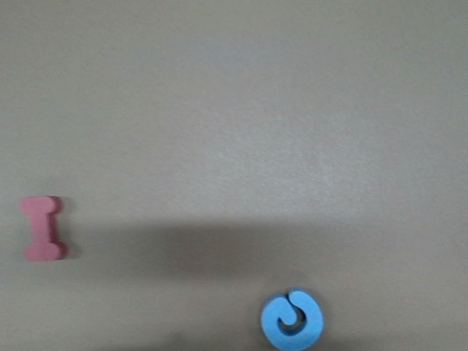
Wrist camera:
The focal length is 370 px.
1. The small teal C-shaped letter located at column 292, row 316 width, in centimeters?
Approximately 3.0 cm.
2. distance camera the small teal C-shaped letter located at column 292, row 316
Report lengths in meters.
Its depth is about 0.190 m.
